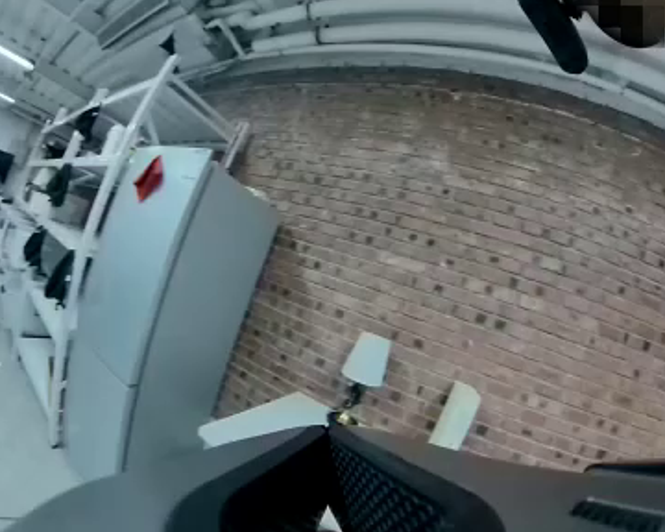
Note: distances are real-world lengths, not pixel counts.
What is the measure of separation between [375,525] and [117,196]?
1.377 meters

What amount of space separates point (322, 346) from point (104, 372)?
2.985 ft

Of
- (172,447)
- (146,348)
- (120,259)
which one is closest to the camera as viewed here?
(146,348)

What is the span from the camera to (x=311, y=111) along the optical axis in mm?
1566

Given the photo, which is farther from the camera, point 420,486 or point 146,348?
point 146,348

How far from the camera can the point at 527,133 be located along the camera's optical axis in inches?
43.64

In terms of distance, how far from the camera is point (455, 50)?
44.98 inches

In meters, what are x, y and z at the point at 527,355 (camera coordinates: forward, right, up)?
(0.920, 0.762, -0.339)

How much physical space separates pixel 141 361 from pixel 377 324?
36.37 inches

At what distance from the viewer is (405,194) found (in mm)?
1245

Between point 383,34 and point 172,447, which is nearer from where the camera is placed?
point 172,447

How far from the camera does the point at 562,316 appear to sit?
90.4cm

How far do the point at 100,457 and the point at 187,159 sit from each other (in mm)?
1231

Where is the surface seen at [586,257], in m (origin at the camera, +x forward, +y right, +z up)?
(0.913, 1.043, 0.053)

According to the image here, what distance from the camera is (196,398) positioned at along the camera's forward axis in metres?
1.123

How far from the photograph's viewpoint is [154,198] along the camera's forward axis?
0.907m

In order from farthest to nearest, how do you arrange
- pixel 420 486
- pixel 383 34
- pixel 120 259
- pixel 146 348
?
pixel 383 34 → pixel 120 259 → pixel 146 348 → pixel 420 486

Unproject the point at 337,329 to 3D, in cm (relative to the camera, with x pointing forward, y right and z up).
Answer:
(121.0, 2.0, -28.3)

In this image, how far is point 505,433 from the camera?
0.875 metres

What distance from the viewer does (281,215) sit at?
1.456 m

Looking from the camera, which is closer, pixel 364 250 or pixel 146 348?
pixel 146 348

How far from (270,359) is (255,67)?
210.2 centimetres

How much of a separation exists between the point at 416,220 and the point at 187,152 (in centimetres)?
95.1
